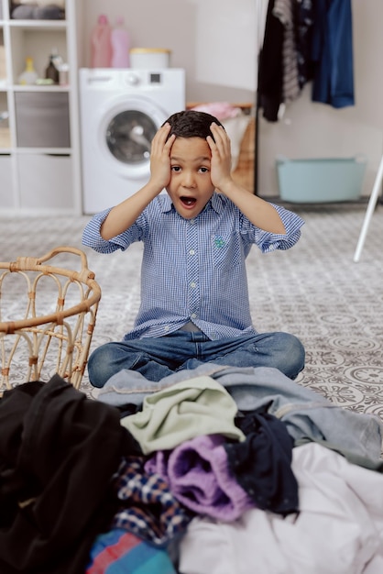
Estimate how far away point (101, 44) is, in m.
3.949
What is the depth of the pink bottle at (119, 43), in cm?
392.8
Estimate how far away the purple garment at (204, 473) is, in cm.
79.8
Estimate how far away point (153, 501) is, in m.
0.777
